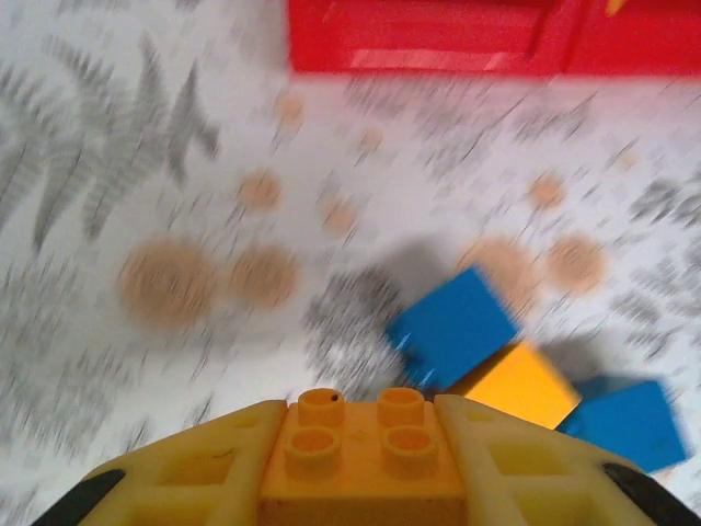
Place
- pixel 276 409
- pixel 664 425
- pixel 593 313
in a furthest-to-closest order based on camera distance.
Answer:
pixel 593 313 > pixel 664 425 > pixel 276 409

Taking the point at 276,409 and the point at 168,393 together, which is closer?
the point at 276,409

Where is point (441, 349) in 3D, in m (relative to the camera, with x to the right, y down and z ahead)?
(0.033, 0.032, 0.159)

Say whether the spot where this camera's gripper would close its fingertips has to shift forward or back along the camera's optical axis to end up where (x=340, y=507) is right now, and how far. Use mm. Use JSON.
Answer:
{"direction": "back", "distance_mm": 30}

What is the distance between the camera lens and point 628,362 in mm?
199

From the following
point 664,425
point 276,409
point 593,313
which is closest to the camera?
point 276,409

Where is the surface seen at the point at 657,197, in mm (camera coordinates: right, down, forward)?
(156, -34, 217)

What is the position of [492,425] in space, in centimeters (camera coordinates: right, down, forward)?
(2.5, 2.9, 7.6)

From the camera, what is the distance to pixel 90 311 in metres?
0.179

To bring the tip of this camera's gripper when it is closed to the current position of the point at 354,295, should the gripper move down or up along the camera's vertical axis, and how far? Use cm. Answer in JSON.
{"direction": "up", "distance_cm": 2.0}

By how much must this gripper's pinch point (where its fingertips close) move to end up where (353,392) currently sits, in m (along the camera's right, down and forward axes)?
(-0.002, 0.021, 0.090)

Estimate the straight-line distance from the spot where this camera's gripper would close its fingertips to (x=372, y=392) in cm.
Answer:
9.3

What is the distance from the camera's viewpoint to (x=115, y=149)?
0.192 meters

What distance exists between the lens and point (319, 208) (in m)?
0.197

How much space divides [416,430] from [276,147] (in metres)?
0.159

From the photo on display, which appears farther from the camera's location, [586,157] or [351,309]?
[586,157]

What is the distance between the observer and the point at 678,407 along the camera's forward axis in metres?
0.197

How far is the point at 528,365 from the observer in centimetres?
16.1

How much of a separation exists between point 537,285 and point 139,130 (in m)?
0.199

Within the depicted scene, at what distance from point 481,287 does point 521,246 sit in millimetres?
53

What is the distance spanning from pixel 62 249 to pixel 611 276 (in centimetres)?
25.2

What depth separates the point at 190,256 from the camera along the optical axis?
187mm

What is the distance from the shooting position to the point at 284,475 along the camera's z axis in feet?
0.222

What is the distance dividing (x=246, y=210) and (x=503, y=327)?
120mm

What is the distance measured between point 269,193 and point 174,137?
0.169 ft

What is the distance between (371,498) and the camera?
0.208ft
